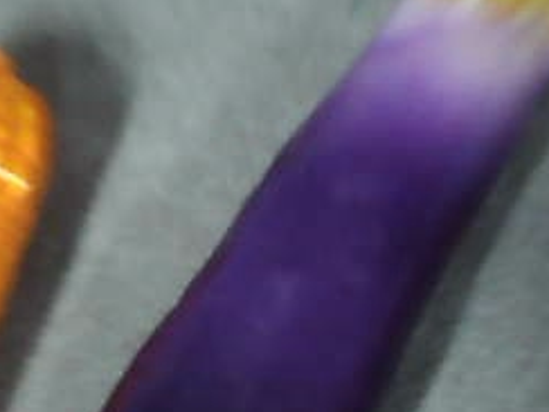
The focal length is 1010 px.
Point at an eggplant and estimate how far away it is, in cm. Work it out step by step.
Position in the image: (302, 329)
Endpoints: (219, 243), (403, 344)
Size in the image = sqrt((403 - 219)^2 + (344 - 243)^2) = 210 px
True size ≈ 4.1 cm
Depth = focal length * true size / size in the image = 1010 * 4.1 / 210 = 19.7 cm
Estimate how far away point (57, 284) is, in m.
0.245
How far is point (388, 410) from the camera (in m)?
0.219
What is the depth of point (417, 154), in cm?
18.7
